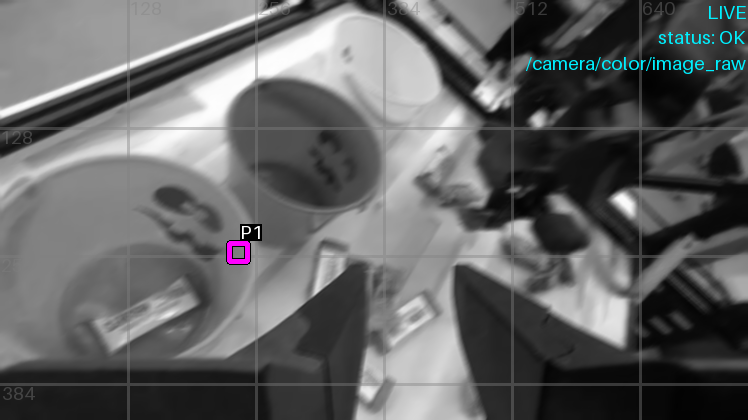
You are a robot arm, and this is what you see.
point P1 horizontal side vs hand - left
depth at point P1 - 286 mm
